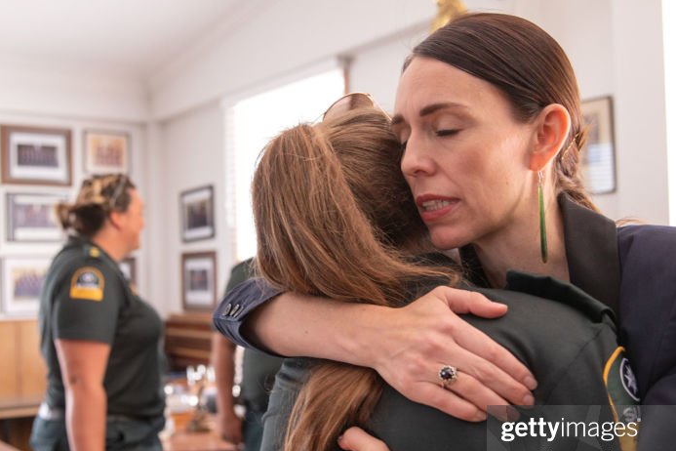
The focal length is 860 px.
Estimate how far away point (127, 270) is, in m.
8.477
